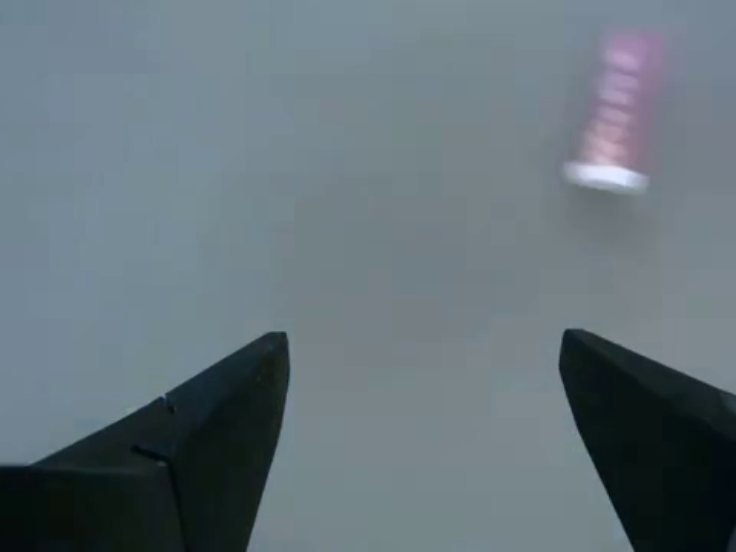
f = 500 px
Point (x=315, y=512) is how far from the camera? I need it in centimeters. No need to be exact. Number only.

27

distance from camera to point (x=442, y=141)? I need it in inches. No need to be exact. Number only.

9

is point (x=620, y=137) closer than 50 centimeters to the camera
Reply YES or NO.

YES.

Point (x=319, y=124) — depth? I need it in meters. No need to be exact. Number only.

0.24

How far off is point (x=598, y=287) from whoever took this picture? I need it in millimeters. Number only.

240

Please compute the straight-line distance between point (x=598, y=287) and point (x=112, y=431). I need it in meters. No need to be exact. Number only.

0.23

